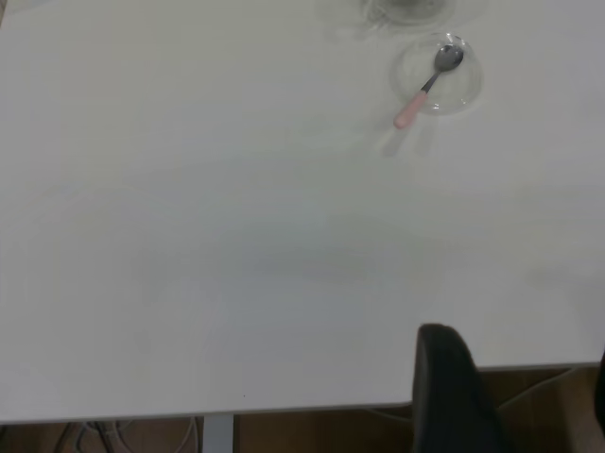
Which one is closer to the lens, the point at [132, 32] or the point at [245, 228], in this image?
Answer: The point at [245, 228].
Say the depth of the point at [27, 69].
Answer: Somewhere near 597 mm.
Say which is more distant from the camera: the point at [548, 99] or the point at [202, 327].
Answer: The point at [548, 99] is deeper.
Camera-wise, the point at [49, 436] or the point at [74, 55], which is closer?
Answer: The point at [74, 55], by the look of it.
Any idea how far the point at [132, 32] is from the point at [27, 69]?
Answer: Roughly 112 mm in a straight line.
